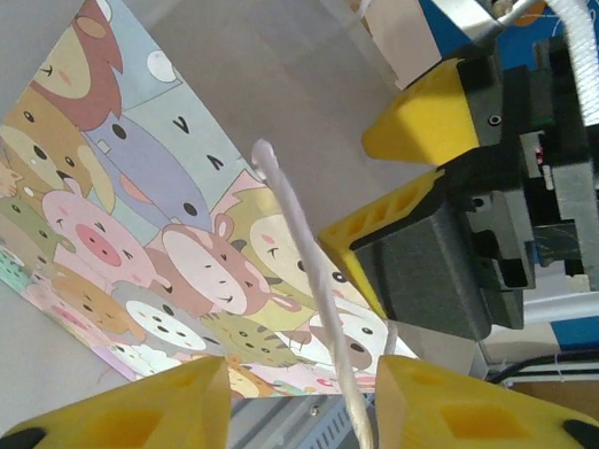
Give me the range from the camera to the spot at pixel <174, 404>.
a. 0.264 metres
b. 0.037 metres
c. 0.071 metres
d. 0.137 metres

c

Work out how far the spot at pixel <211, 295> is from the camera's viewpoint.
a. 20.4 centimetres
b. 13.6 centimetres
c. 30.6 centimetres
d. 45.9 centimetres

a

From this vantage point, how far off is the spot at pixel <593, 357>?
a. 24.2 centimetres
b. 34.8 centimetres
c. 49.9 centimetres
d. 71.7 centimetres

d

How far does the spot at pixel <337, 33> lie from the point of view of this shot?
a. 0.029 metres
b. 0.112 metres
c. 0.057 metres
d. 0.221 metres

d

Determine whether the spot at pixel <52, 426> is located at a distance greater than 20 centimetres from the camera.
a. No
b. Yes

a

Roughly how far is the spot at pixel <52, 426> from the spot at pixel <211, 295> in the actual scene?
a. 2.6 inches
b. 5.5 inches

b

